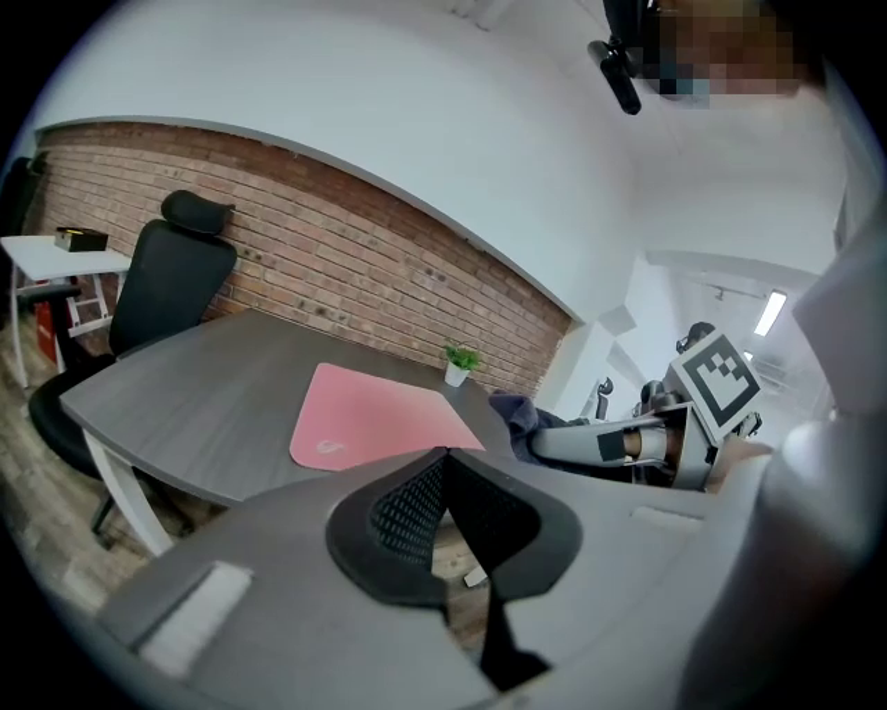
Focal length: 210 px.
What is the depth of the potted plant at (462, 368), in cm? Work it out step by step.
Actual span ~ 16.7 cm
Edges: (462, 347), (462, 383)
Span in pixels = 383 - 347 = 36 px
Distance from the camera = focal length * actual span / span in pixels = 210 * 16.7 / 36 = 97.4 cm
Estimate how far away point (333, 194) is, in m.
0.692
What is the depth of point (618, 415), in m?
2.323
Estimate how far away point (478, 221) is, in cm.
83.0
